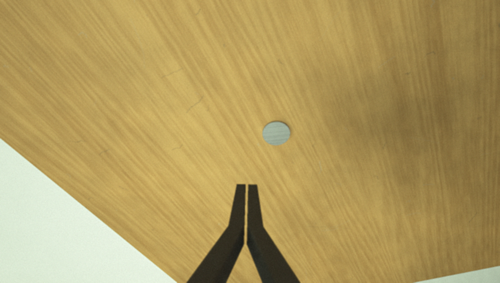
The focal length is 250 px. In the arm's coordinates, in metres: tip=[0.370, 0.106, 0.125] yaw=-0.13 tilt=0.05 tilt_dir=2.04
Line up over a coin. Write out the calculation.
Coin: pixel (276, 132)
Going straight down, the gripper lands at: (251, 121)
Error right in the picture: about 0.016 m
Error up in the picture: about -0.007 m
Picture right, in the arm's axes = (cos(yaw), sin(yaw)) = (cos(-0.13), sin(-0.13)) = (0.992, -0.130)
Picture up, in the arm's axes = (-sin(yaw), cos(yaw)) = (0.130, 0.992)
Move = error right * picture right + error up * picture up = 0.016 * (0.992, -0.130) + (-0.007) * (0.130, 0.992) = (0.015, -0.009) m
Goal = tip + move = (0.370, 0.106) + (0.015, -0.009) = (0.385, 0.097) m
Length of the move = sqrt(0.015^2 + (-0.009)^2) = 0.017 m
Lined up to begin with (within 0.02 m)? 0.017 < 0.02, so yes
